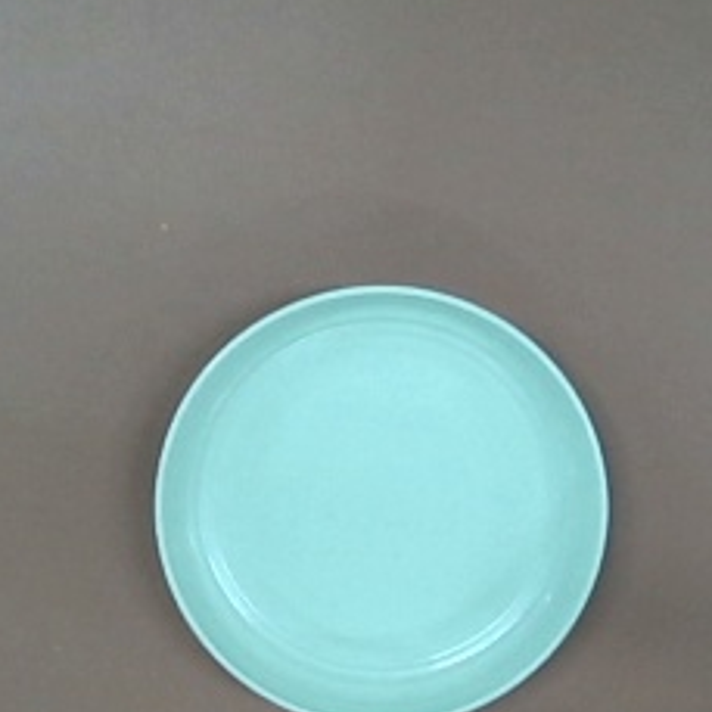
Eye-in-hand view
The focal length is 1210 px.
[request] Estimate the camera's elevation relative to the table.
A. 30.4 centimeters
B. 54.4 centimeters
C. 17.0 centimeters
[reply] B. 54.4 centimeters
